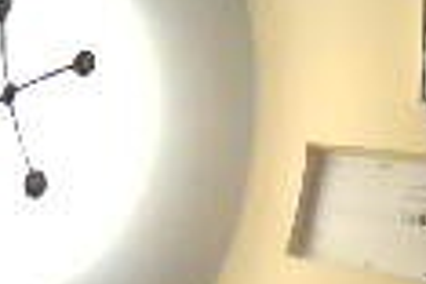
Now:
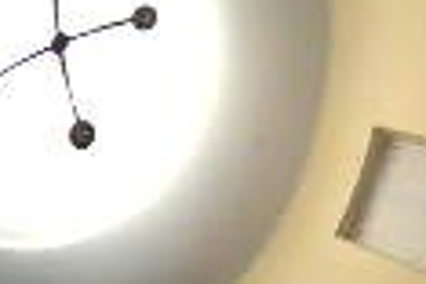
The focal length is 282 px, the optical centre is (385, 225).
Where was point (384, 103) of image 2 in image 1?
[314, 121]
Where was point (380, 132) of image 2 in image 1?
[314, 149]
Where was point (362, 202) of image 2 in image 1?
[306, 218]
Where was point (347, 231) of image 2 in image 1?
[295, 248]
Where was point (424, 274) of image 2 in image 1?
[377, 275]
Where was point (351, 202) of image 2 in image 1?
[295, 219]
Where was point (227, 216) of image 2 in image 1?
[178, 252]
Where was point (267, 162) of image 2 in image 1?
[209, 192]
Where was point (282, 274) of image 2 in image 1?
out of view
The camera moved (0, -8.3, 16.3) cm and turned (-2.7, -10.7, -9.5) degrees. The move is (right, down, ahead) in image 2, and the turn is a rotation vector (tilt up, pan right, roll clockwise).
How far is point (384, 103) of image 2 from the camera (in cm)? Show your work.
Match in image 1: (314, 121)
Lens distortion: too large to triangulate
Depth by eye ≈ 331.8 cm
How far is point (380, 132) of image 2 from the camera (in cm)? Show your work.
Match in image 1: (314, 149)
Lens distortion: small
With the camera's turn undone = (314, 149) rotated by (2.7, 10.7, 9.5) degrees = (382, 130)
Parallax in x = 382 - 380 = 2 px, too small to triangulate
Depth by eye ≈ 353.4 cm
